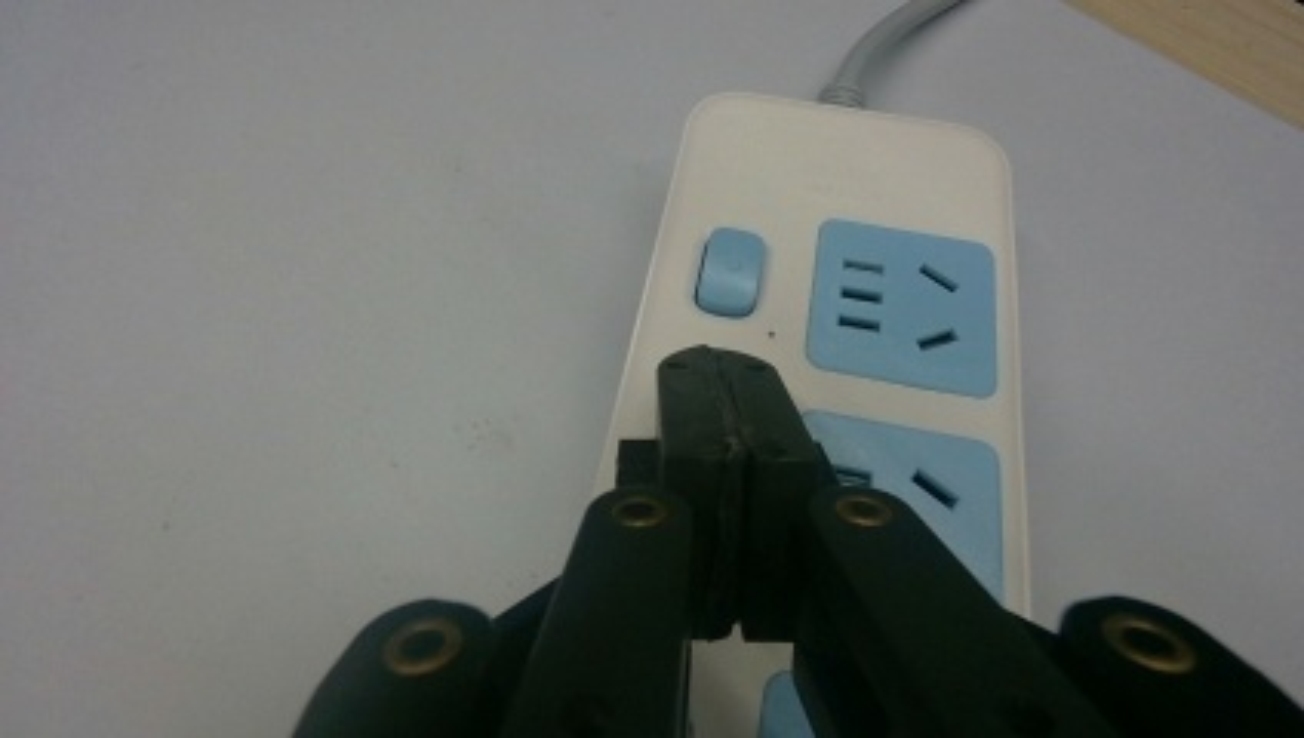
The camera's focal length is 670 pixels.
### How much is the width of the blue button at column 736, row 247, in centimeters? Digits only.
1.1

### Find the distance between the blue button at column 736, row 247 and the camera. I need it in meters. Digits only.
0.127

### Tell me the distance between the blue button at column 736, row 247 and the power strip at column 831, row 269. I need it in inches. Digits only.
0.7

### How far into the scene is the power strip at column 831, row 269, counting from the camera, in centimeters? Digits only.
12.6

